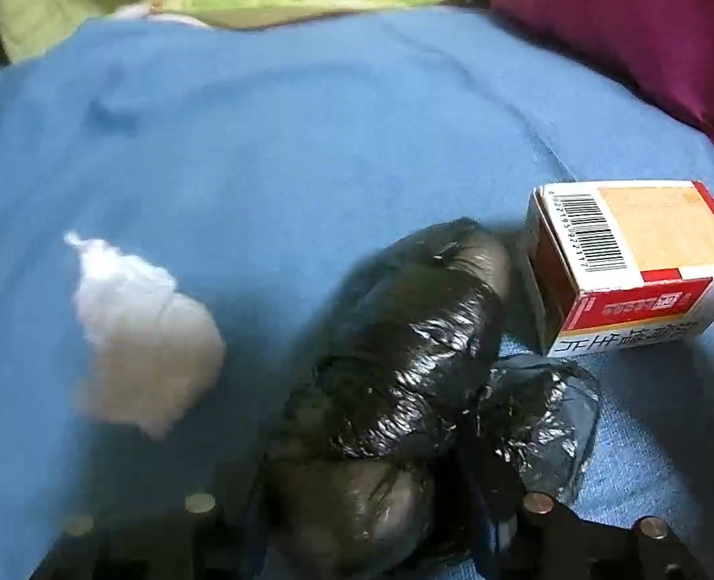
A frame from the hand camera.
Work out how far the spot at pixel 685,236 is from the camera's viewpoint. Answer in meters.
0.099 m from the camera.
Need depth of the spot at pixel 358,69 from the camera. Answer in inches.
11.2 in or so.
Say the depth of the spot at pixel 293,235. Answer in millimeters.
Close to 180 mm.
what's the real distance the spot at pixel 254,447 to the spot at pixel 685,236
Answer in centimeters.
~16.1 cm
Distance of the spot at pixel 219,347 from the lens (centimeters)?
It's roughly 14.8 cm from the lens.
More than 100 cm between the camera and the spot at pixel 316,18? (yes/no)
no
